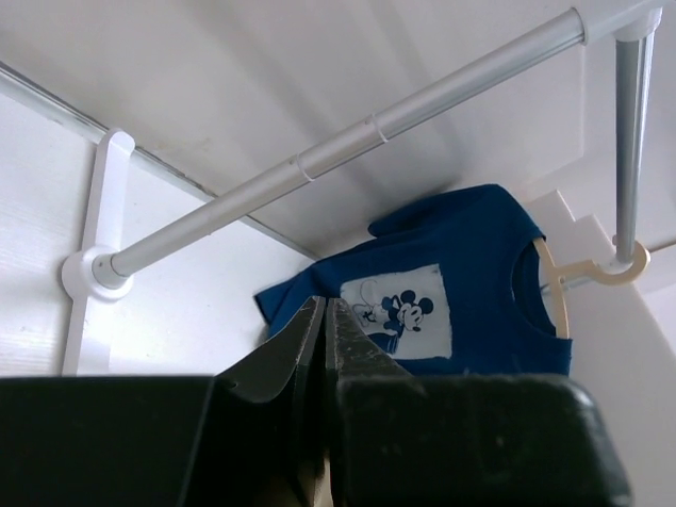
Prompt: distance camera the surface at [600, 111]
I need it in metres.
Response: 0.726 m

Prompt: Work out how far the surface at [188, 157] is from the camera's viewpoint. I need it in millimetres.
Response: 588 mm

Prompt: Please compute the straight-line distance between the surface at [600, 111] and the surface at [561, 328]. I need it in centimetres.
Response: 41.3 cm

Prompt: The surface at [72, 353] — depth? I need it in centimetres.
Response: 35.5 cm

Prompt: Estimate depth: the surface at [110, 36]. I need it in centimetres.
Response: 42.4 cm

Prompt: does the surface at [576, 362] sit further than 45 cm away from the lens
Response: Yes

